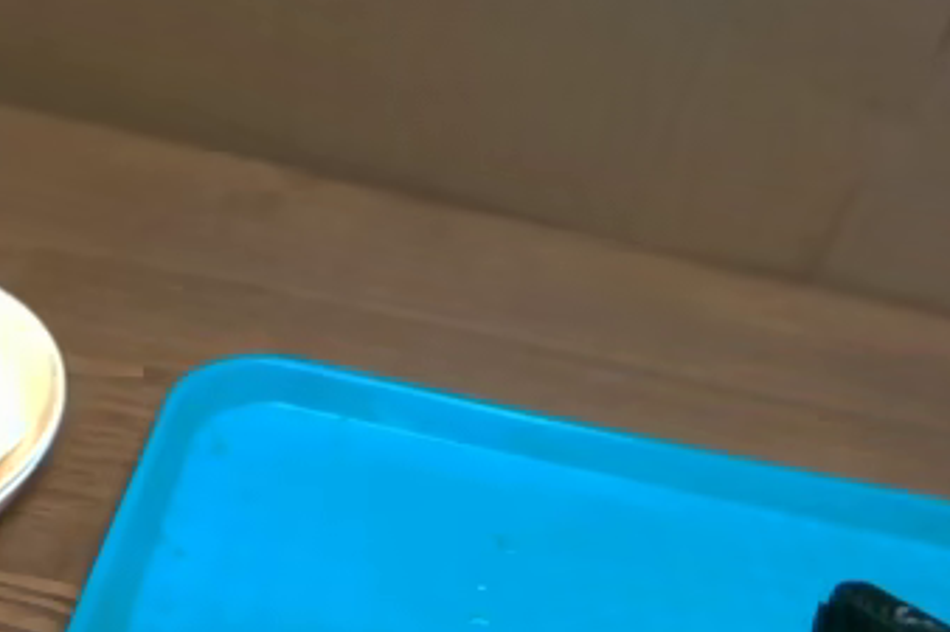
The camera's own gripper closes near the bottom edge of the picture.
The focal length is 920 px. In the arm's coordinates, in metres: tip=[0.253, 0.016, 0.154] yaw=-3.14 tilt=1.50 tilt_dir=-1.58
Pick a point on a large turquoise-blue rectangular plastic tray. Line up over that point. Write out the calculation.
Large turquoise-blue rectangular plastic tray: pixel (445, 596)
Spot straight below the gripper: below the image
Error right in the image ≈ 0.064 m
Error up in the image ≈ 0.158 m
Image right, in the arm's axes = (cos(yaw), sin(yaw)) = (cos(-3.14), sin(-3.14)) = (-1.000, -0.002)
Image up, in the arm's axes = (-sin(yaw), cos(yaw)) = (0.002, -1.000)
Move = error right × image right + error up × image up = 0.064 × (-1.000, -0.002) + 0.158 × (0.002, -1.000) = (-0.064, -0.158) m
New position = tip + move = (0.253, 0.016) + (-0.064, -0.158) = (0.189, -0.142) m
Distance to move = √((-0.064)² + (-0.158)²) = 0.170 m
Lined up to begin with (within 0.02 m)? 0.170 ≥ 0.02, so no
